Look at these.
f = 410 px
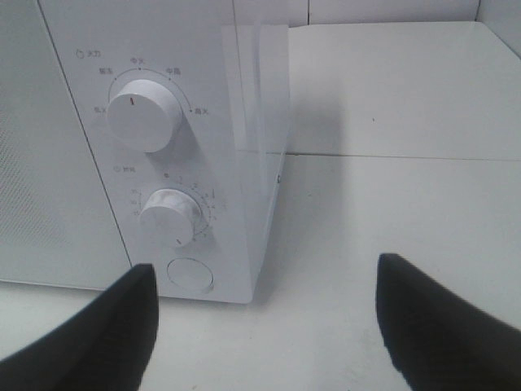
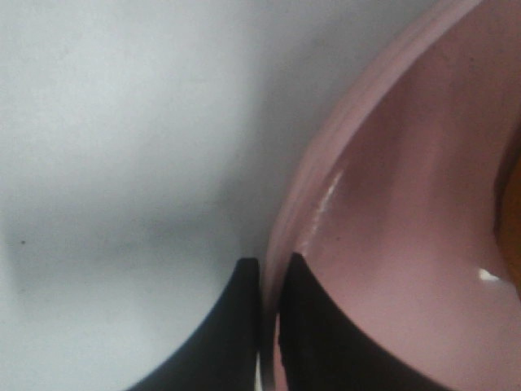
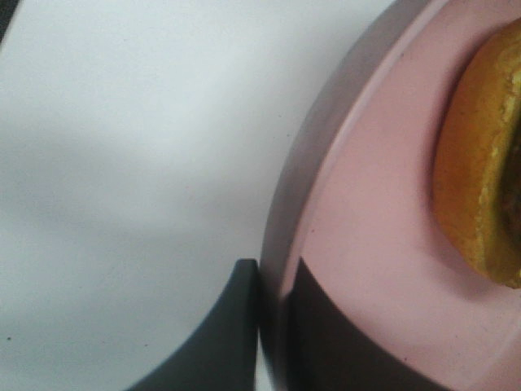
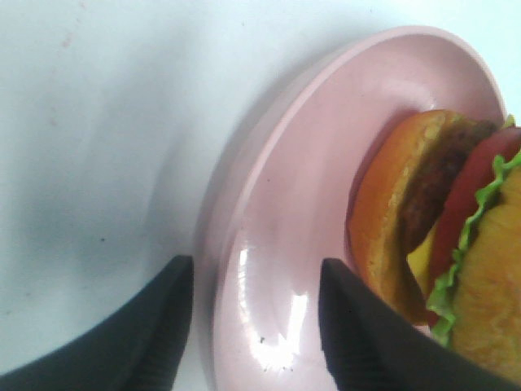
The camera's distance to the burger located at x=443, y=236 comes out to 6.1 inches.
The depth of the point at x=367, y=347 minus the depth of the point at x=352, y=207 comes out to -3.9 inches.
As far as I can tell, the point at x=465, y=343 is 2.8 inches from the camera.
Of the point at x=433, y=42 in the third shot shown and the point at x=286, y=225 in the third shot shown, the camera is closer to the point at x=286, y=225 in the third shot shown.
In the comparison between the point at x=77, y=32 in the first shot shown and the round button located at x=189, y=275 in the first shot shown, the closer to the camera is the point at x=77, y=32 in the first shot shown.
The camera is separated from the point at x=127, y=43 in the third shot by 6.5 inches.
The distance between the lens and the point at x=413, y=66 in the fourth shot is 7.6 inches.
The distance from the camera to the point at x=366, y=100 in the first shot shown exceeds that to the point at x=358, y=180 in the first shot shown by 6.6 inches.
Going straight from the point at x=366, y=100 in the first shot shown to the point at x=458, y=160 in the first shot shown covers 7.2 inches.
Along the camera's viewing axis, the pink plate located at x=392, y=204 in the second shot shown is 4.5 inches out.
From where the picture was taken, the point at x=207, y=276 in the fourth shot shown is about 5.9 inches away.
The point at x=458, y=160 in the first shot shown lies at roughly 19.6 inches from the camera.
